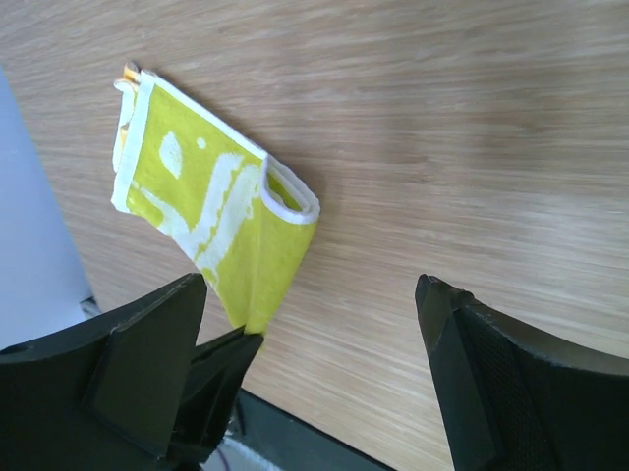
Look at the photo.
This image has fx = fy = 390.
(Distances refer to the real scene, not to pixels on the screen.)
Input: What is the distance between the spot at (546, 143) and the spot at (459, 245), measured point to point? Roughly is fine. Don't use digits.
Output: seven centimetres
Input: Is the spot at (285, 78) more in the foreground than the spot at (533, 88)?
Output: no
Input: distance from camera to the spot at (546, 143)? Roughly is fine. Don't use digits.
Output: eighteen centimetres
Input: I wonder if the spot at (428, 63) is further away from the camera than the spot at (472, 428).
Output: yes
Input: Camera-to-spot at (459, 245) range? Roughly is fine. Don't use digits.
Output: twenty-two centimetres
Input: From the camera, how far is the spot at (481, 241)? Roughly is fine. Don't use digits.
Output: twenty-one centimetres
Input: Not the pixel distance, the real one: how far is the spot at (285, 78) from the spot at (533, 88)? Roughly is fine. Don't use digits.
Output: fourteen centimetres
